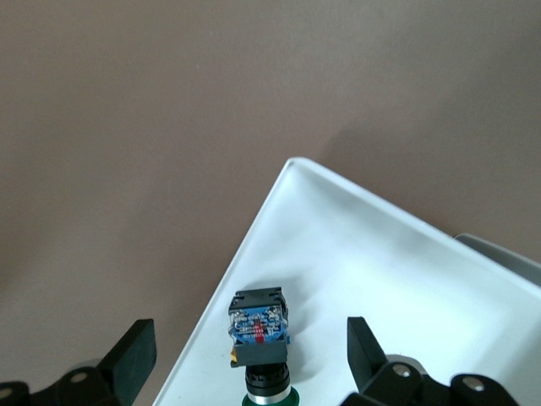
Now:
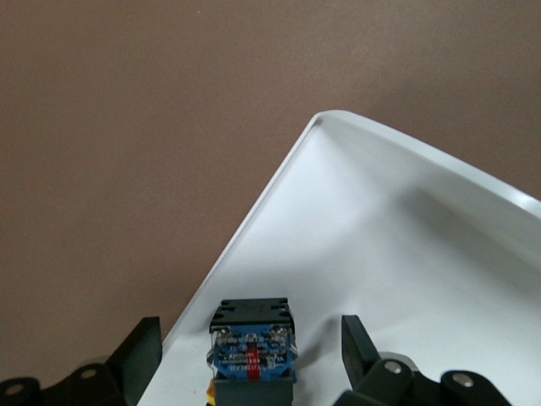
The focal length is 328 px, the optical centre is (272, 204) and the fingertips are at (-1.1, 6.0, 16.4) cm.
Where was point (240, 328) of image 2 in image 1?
[248, 310]
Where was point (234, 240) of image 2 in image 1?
[240, 249]
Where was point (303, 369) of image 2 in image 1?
[295, 335]
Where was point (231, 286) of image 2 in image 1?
[241, 280]
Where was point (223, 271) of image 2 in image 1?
[235, 270]
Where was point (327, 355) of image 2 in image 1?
[312, 325]
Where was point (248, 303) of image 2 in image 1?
[254, 292]
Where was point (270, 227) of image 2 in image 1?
[265, 239]
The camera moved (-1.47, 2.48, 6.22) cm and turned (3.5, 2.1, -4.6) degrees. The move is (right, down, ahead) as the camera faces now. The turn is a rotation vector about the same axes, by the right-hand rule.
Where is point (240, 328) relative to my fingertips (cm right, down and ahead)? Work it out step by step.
Same point in image 1: (248, 310)
Lens distortion: small
Corrected for the turn = (248, 310) rotated by (-3.5, -2.1, 4.6) degrees = (226, 330)
Shift in x = 226 − 240 = -14 px
Pixels from centre = 226 − 272 = -46 px
Depth = (focal length × move right − pixels from centre × move ahead) ÷ shift = (328 × (-1.47) − (-46) × 6.22) ÷ (-14) = (-482.16 − (-286.12)) ÷ (-14) = -196.04 ÷ (-14) = 14.0 cm
Right of the camera = (x − centre x) × depth ÷ focal length = (240 − 272) × 14.0 ÷ 328 = -1.4 cm
Down from the camera = (y − centre y) × depth ÷ focal length = (328 − 204) × 14.0 ÷ 328 = 5.3 cm
From the fingertips = (right, down, depth) − fingertips = (-1.4, 5.3, 14.0) − (-1.1, 6.0, 16.4) = (-0.3, -0.7, -2.4) cm
Between the fingers? yes
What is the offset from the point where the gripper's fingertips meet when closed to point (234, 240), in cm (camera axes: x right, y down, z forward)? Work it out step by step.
Same point in image 1: (240, 249)
Lens distortion: small
Corrected for the turn = (240, 249) rotated by (-3.5, -2.1, 4.6) degrees = (223, 267)
Shift in y = 267 − 240 = 27 px
Pixels from centre = 267 − 204 = 63 px
Depth = (focal length × move down − pixels from centre × move ahead) ÷ shift = (328 × 2.48 − 63 × 6.22) ÷ 27 = (813.44 − 391.86) ÷ 27 = 421.58 ÷ 27 = 15.6 cm
Right of the camera = (x − centre x) × depth ÷ focal length = (234 − 272) × 15.6 ÷ 328 = -1.8 cm
Down from the camera = (y − centre y) × depth ÷ focal length = (240 − 204) × 15.6 ÷ 328 = 1.7 cm
From the fingertips = (right, down, depth) − fingertips = (-1.8, 1.7, 15.6) − (-1.1, 6.0, 16.4) = (-0.7, -4.3, -0.8) cm
Between the fingers? no
